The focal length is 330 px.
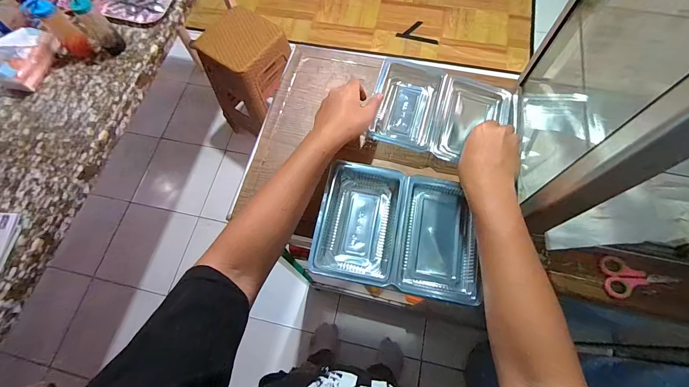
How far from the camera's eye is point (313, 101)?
2.120ft

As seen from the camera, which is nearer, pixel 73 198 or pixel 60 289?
pixel 73 198

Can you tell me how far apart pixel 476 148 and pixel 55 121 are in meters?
1.23

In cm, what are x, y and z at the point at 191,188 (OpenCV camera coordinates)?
(-86.3, -3.0, 184.0)

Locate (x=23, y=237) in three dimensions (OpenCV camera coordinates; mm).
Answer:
(-854, 117, 871)

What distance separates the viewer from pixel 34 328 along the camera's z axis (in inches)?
57.39

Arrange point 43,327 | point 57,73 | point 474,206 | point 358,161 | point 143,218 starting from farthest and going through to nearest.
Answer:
1. point 143,218
2. point 43,327
3. point 57,73
4. point 358,161
5. point 474,206

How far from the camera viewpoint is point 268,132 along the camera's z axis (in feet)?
2.01

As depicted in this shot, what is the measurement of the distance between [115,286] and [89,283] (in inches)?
6.08

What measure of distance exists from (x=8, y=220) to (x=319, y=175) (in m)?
0.98

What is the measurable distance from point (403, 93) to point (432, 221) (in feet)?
0.88

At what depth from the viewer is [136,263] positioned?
6.116ft

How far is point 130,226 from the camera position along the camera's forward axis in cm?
177.0

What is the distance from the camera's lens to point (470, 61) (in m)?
1.98

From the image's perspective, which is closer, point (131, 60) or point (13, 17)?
point (131, 60)

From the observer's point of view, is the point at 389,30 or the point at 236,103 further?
the point at 389,30

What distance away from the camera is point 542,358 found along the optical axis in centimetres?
33.9

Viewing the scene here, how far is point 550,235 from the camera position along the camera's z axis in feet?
1.59

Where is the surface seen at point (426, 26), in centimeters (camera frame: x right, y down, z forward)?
(53.7, -108.5, 213.0)

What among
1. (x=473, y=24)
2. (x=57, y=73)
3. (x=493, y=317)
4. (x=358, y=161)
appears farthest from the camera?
(x=473, y=24)

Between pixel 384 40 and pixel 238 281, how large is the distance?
2028mm

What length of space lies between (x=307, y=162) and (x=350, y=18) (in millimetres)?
2047

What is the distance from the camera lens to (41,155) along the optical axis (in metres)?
0.98
